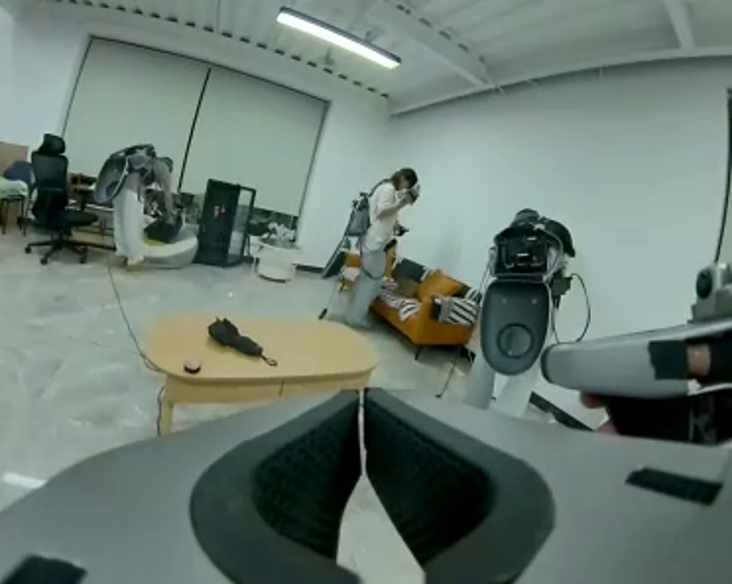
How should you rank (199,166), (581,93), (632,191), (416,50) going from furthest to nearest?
(199,166), (416,50), (581,93), (632,191)

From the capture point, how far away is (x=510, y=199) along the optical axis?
2542 millimetres

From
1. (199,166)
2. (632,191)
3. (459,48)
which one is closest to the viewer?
(632,191)

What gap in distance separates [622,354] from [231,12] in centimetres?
409.4

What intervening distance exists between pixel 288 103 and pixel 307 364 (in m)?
4.028

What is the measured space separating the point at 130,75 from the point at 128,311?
326.0cm

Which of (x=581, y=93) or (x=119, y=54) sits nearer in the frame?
(x=581, y=93)

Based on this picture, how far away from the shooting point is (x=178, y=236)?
3180 millimetres

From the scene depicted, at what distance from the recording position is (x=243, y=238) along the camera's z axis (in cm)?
374.9

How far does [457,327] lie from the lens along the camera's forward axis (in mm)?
2612

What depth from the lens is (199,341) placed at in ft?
3.585

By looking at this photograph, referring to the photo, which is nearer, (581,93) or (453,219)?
(581,93)

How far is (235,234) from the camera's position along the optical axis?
142.35 inches

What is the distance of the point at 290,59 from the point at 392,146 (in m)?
1.964

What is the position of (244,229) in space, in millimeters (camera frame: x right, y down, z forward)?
(-1616, -819, 3726)

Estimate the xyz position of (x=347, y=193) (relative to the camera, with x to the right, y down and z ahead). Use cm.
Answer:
(-28.7, -151.2, 439.2)

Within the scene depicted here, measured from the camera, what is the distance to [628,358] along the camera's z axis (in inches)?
3.99

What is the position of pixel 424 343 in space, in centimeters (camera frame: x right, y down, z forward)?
(48.9, 43.8, 250.3)

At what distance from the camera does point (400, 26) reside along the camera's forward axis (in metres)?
1.927

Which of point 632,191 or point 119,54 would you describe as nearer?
point 632,191

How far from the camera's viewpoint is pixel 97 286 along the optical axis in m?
2.003

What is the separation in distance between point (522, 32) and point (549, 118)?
2.648ft

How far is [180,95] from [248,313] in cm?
312.7
